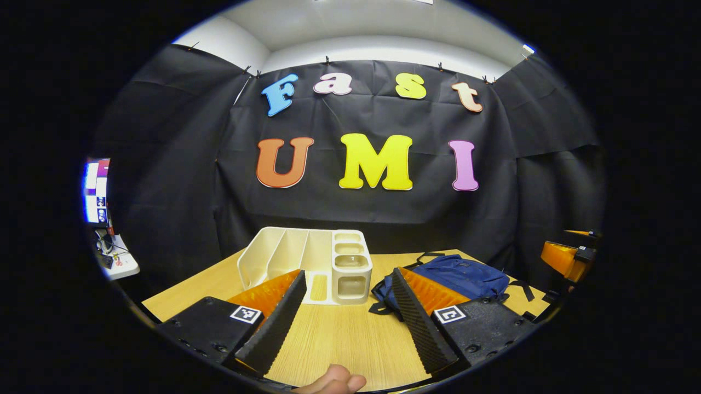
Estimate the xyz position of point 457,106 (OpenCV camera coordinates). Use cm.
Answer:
(60.6, -59.5, 69.9)

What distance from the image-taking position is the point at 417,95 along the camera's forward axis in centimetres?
75.1

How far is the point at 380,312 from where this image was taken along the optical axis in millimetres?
326

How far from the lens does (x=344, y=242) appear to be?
0.493m

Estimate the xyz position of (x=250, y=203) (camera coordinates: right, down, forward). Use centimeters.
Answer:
(-49.6, 2.4, 76.7)

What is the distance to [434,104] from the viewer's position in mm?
742

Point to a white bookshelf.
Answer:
(306, 265)

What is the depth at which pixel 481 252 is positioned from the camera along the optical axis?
2.412ft

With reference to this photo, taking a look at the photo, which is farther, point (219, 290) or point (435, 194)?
point (435, 194)

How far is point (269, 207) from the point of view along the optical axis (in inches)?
30.47

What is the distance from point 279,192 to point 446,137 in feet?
2.924

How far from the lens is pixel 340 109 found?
2.558ft

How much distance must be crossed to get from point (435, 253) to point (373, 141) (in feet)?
2.234

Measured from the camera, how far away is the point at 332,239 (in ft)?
1.684

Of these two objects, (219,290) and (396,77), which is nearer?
(219,290)

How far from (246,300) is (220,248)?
38.29 inches

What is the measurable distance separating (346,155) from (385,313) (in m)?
0.720
